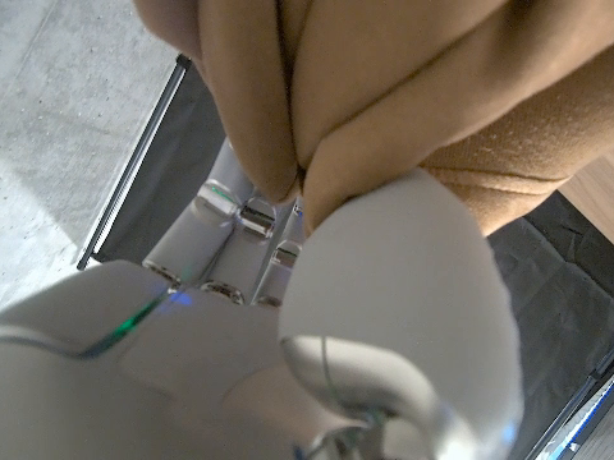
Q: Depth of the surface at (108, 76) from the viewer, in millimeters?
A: The surface at (108, 76) has a depth from the camera of 515 mm.
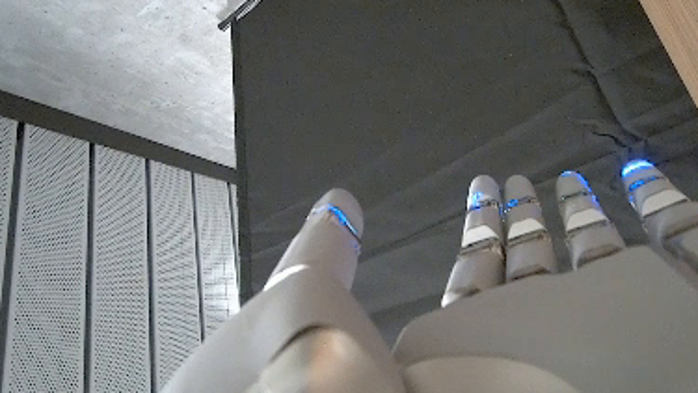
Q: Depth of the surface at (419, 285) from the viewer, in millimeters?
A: The surface at (419, 285) has a depth from the camera of 700 mm.
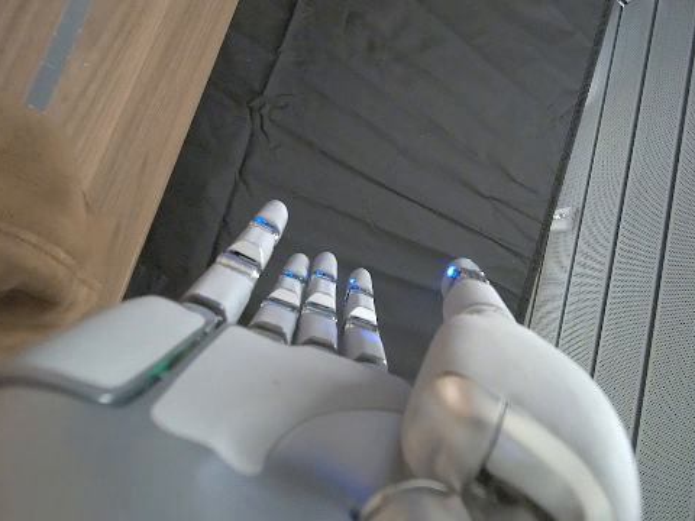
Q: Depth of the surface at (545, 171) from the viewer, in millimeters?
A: The surface at (545, 171) has a depth from the camera of 853 mm.
